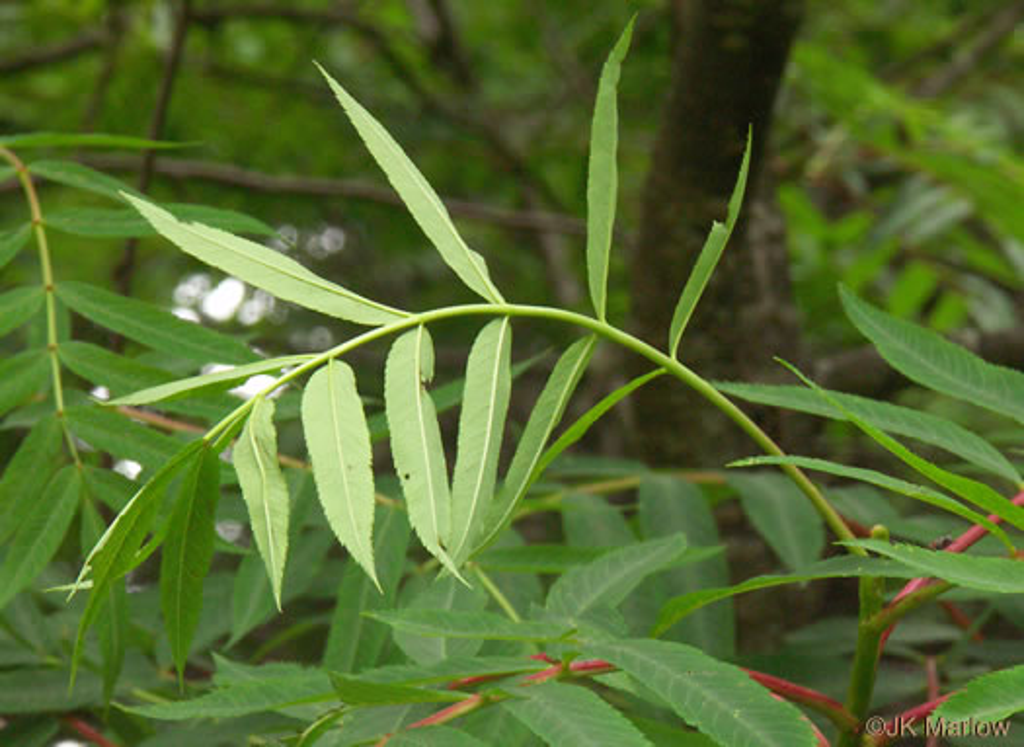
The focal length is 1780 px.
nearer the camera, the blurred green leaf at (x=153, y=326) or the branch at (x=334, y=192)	blurred green leaf
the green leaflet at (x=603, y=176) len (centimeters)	9
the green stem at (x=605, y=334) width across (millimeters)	4
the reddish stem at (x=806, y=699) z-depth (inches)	22
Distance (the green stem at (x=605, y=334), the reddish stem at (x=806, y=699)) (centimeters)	13
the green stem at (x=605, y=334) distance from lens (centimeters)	56
